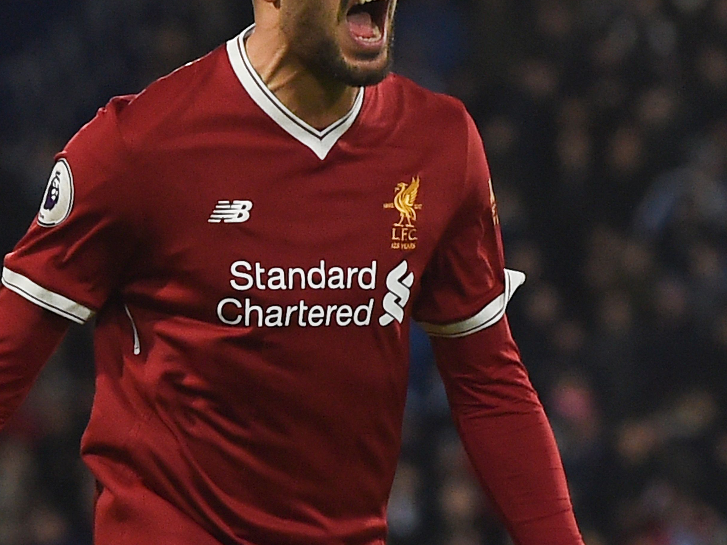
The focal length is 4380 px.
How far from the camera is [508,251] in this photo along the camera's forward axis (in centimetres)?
2396

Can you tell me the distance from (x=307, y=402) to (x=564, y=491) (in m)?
0.68

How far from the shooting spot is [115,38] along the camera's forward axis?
107 feet

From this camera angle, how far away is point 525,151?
82.5ft

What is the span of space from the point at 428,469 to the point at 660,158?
384cm

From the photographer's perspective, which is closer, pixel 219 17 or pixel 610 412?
pixel 610 412

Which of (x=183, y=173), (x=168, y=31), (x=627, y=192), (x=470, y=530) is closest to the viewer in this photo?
(x=183, y=173)

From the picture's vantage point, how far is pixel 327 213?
23.4 ft

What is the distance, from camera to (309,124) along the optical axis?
721cm

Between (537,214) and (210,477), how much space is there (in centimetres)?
1764

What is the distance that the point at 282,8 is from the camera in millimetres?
7084

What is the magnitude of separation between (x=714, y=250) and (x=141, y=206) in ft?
56.6

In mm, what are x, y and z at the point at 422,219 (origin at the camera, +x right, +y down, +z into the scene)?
(97, -88, 7269)

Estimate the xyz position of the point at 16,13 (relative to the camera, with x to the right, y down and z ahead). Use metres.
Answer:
(-2.64, -1.97, 33.45)

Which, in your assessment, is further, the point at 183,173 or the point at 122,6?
the point at 122,6

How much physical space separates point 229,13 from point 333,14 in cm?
2291

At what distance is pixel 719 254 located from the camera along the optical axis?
2413cm

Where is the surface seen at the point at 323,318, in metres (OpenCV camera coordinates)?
(-0.06, 0.07, 7.07)

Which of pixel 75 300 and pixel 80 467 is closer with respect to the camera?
pixel 75 300

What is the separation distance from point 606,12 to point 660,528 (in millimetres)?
7190

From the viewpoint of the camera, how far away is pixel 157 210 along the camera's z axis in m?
6.94

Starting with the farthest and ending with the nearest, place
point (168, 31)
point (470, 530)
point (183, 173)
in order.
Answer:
1. point (168, 31)
2. point (470, 530)
3. point (183, 173)

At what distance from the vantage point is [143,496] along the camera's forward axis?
23.1 feet
